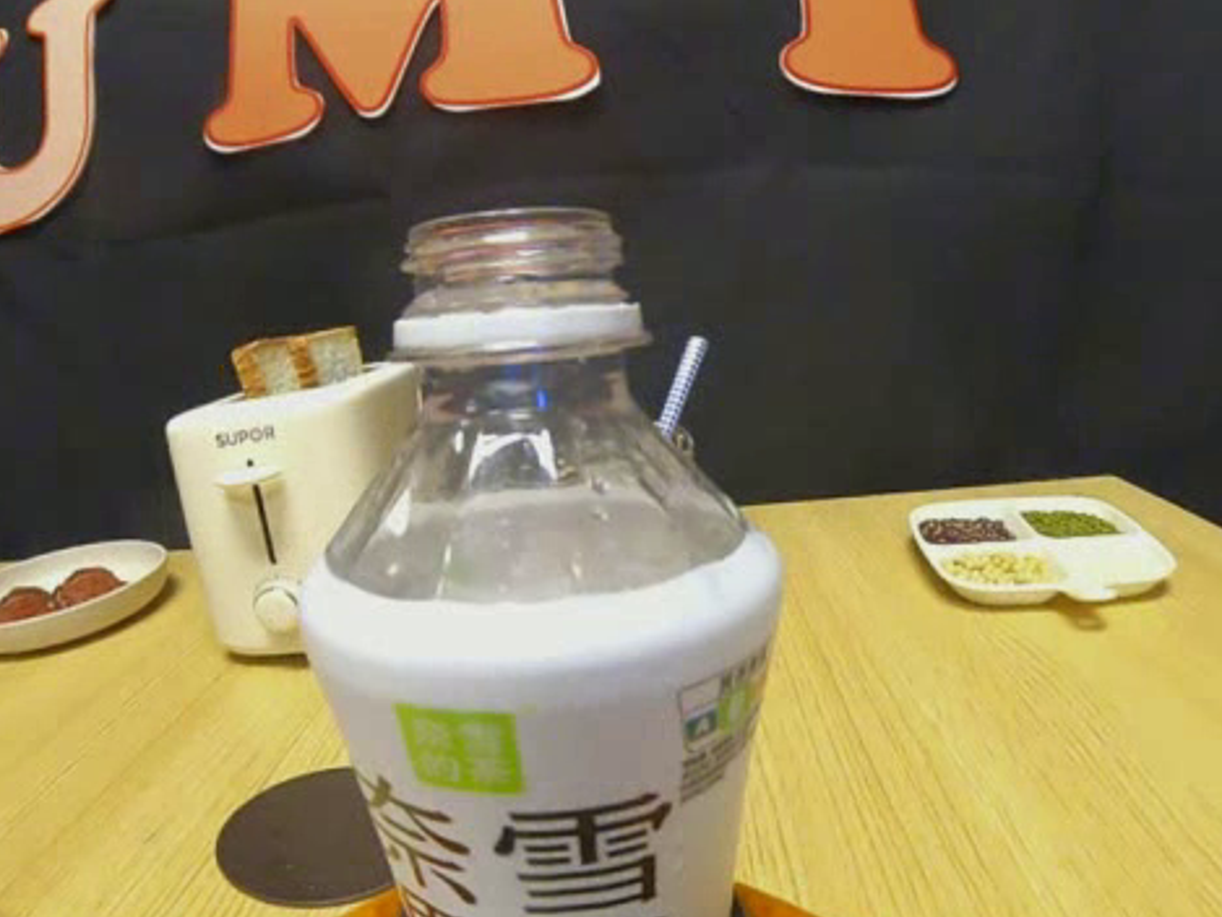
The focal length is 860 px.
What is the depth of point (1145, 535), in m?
0.419
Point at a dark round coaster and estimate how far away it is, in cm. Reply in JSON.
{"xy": [298, 845], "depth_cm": 28.0}
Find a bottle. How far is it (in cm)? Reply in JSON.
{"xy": [540, 592], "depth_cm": 8.3}
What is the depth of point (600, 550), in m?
0.086
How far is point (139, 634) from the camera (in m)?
0.487
